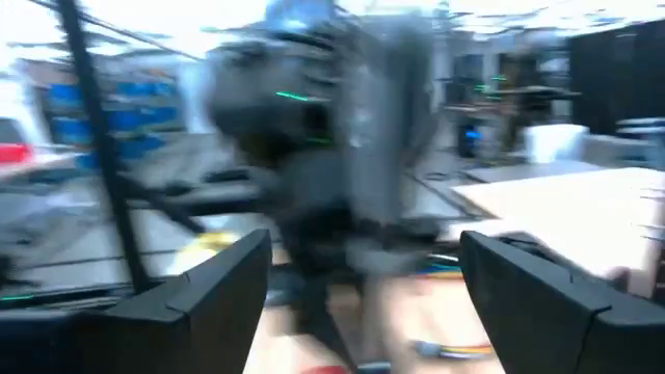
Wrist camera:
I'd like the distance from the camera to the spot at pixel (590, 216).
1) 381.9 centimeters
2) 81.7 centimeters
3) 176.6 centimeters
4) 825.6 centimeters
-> 2
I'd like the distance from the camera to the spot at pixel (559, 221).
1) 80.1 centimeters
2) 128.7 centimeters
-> 1
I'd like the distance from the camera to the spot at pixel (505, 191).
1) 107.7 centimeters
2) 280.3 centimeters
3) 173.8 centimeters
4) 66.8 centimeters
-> 1
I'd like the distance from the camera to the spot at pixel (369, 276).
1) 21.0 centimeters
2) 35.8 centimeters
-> 1
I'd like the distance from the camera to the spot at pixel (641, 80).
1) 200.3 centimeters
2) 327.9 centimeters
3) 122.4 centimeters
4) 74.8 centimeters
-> 2
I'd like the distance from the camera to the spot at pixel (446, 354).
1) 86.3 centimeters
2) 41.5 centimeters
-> 2
